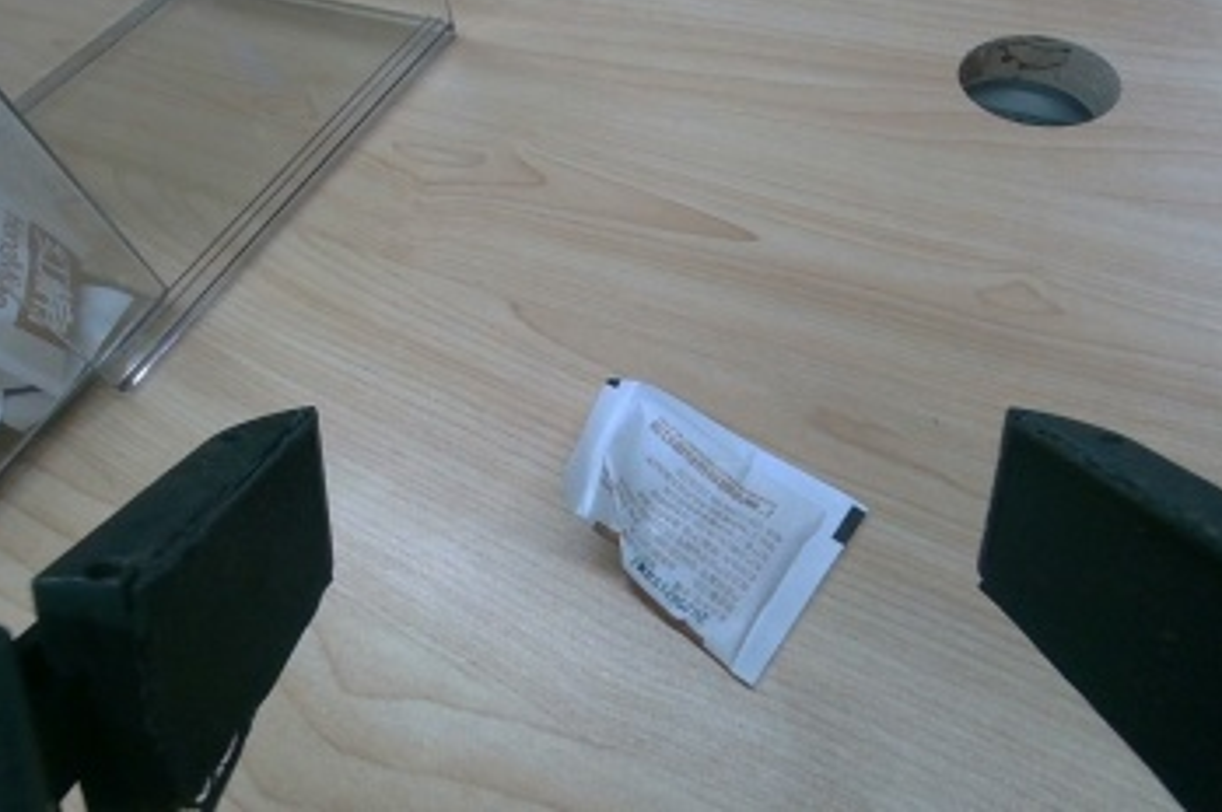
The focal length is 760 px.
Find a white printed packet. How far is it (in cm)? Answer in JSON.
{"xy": [733, 526], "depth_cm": 17.3}
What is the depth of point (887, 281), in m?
0.213
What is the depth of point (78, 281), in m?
0.213
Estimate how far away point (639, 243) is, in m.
0.231
